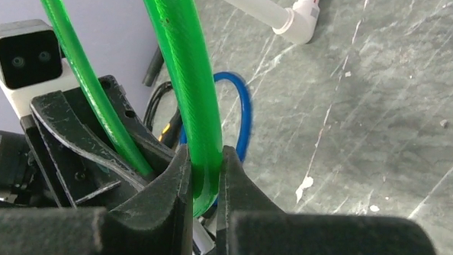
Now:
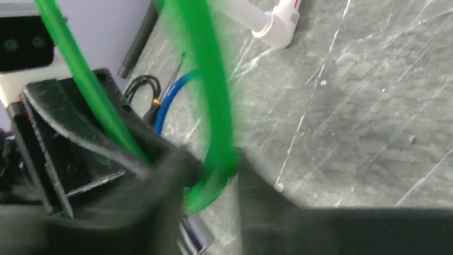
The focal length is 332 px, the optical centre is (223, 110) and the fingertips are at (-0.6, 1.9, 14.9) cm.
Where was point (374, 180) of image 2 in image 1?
[406, 167]
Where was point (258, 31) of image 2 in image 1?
[279, 28]
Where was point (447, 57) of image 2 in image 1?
out of view
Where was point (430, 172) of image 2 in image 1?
out of view
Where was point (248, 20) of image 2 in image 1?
[268, 18]
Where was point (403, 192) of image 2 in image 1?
[438, 177]
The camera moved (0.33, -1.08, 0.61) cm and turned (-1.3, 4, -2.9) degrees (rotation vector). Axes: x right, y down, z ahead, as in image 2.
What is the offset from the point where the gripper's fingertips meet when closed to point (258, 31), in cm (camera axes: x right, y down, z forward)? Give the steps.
Same point in image 1: (279, 28)
Lens distortion: small
With the camera's turn undone = (279, 28) rotated by (1.3, -4, 2.9) degrees = (260, 23)
Shift in y = 23 - 31 = -8 px, too small to triangulate
Estimated depth: about 38.8 cm
Right of the camera = (x - centre x) * depth / focal length = (258 - 223) * 38.8 / 332 = 4.1 cm
Down from the camera = (y - centre y) * depth / focal length = (31 - 110) * 38.8 / 332 = -9.2 cm
Offset = (right, down, depth) - fingertips = (4.1, -9.2, 38.8) - (-0.6, 1.9, 14.9) = (4.7, -11.1, 23.9) cm
Would the fingertips close on that exact spot? no
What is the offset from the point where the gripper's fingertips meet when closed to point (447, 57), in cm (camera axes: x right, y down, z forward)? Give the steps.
Same point in image 1: out of view, so can't triangulate
Estimated depth: about 27.8 cm
Right of the camera: about 19.0 cm
Down from the camera: about -4.5 cm
Offset = (right, down, depth) - fingertips = (19.0, -4.5, 27.8) - (-0.6, 1.9, 14.9) = (19.6, -6.4, 12.9) cm
Would the fingertips close on that exact spot? no
